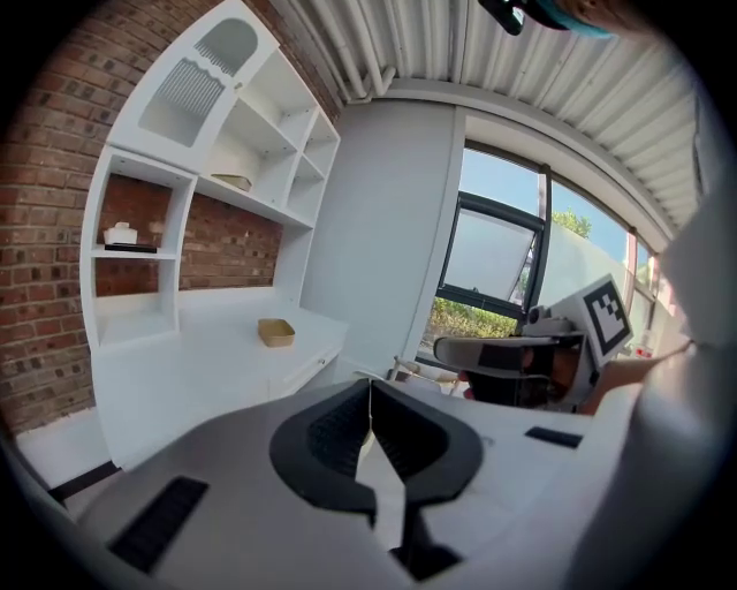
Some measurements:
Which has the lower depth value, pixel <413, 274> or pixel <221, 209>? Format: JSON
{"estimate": "pixel <221, 209>"}

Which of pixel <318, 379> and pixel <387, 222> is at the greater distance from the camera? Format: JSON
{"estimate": "pixel <387, 222>"}

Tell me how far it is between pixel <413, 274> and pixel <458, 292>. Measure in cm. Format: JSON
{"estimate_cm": 47}

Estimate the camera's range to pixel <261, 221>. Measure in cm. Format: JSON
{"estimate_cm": 97}

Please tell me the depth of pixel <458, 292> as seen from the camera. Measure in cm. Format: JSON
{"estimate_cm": 134}

